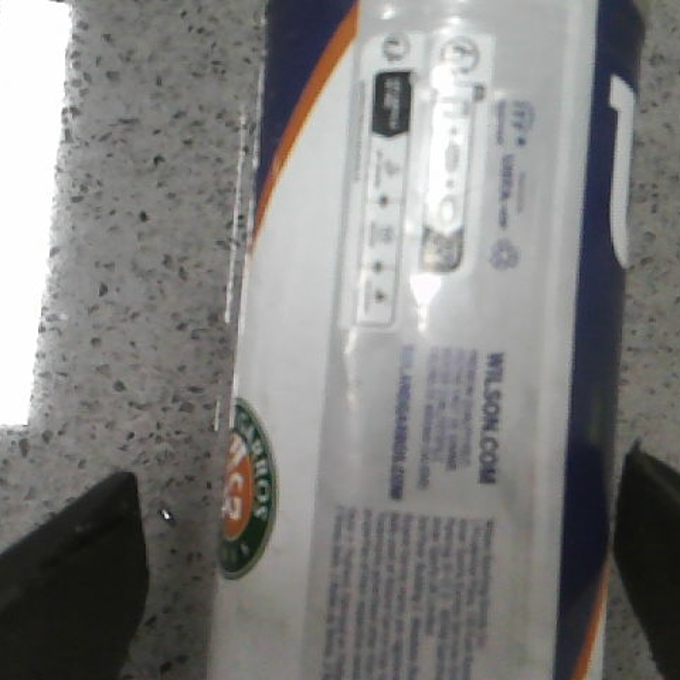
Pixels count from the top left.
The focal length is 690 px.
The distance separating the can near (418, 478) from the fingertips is 35 millimeters.
